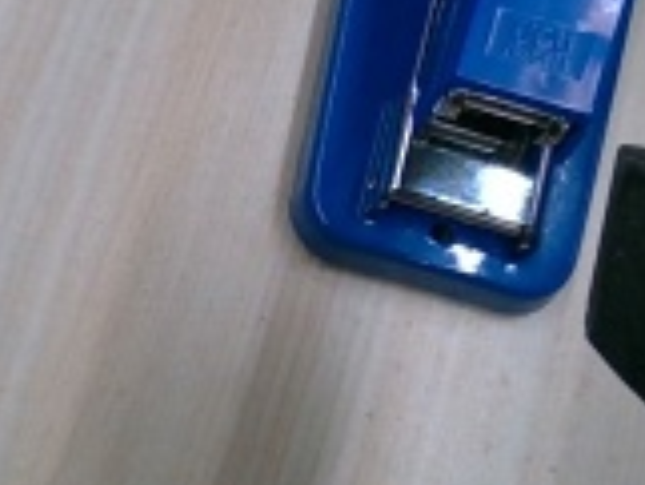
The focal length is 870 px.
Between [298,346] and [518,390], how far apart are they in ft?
0.129

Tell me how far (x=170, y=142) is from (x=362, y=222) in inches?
1.50

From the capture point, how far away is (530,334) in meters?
0.163

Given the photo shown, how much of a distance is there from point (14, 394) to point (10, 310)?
1.4 centimetres

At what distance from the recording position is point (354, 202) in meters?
0.150

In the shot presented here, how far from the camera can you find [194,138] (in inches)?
6.23

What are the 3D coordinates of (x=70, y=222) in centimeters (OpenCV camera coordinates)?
(-4.5, -0.4, 15.0)

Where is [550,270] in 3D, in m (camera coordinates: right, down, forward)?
(0.038, 0.004, 0.155)

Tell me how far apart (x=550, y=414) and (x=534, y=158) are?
0.147ft

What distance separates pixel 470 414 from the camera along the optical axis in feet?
0.516

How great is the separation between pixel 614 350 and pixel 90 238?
0.286ft

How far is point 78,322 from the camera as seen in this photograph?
0.482 ft

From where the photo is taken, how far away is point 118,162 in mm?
154

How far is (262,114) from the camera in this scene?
0.530 ft

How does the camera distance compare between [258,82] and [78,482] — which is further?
[258,82]

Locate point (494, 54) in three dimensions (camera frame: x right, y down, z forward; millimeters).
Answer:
(25, -28, 132)

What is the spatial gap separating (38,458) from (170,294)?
0.035 metres

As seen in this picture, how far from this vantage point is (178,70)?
16.0 centimetres

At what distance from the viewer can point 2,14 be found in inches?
6.14
